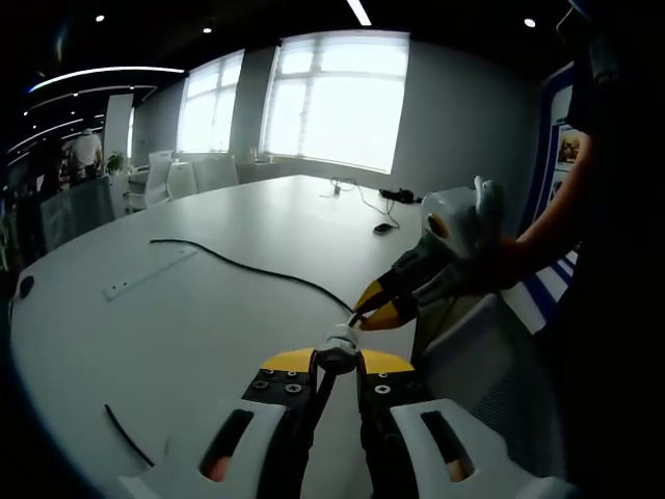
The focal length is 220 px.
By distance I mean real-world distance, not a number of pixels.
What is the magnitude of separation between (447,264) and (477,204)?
80 millimetres

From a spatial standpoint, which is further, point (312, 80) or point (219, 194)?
point (312, 80)

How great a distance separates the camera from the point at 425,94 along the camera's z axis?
171.7 cm

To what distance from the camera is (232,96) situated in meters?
2.731

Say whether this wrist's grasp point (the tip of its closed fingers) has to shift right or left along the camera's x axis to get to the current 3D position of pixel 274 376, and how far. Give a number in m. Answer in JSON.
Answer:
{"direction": "left", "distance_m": 0.030}

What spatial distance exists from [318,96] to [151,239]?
2.645 metres

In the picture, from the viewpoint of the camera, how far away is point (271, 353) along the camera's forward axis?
301mm

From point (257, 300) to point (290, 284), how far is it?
0.297 feet

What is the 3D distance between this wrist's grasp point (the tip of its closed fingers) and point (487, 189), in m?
0.173

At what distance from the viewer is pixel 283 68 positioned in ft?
7.496

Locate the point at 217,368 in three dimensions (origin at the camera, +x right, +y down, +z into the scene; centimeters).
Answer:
(-17.2, 16.9, 25.2)

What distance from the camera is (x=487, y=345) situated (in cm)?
22.8

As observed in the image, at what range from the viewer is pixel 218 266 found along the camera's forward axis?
19.04 inches

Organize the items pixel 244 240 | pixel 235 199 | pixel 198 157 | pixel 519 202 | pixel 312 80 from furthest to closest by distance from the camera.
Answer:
pixel 198 157
pixel 312 80
pixel 519 202
pixel 235 199
pixel 244 240

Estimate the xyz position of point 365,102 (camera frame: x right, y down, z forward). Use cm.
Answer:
(33.8, -173.4, 211.2)

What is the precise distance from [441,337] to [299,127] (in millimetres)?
2924

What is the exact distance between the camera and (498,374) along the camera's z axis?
18.6 cm

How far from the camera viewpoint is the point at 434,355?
1.006ft

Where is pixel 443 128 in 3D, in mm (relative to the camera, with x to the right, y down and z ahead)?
(1091, -1258, 1792)

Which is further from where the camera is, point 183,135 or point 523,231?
point 183,135

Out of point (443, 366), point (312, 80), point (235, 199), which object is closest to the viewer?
point (443, 366)

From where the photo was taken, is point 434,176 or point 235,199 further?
point 434,176

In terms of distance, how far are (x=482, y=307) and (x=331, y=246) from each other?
48.6 cm

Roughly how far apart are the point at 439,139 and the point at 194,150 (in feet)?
14.095

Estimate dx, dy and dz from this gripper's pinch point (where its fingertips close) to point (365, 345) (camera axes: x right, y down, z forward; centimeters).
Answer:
(4.6, 10.0, 23.1)

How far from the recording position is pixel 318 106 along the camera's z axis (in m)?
2.340

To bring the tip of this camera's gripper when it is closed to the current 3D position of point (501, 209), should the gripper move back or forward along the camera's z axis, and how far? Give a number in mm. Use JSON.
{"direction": "forward", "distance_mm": 38}
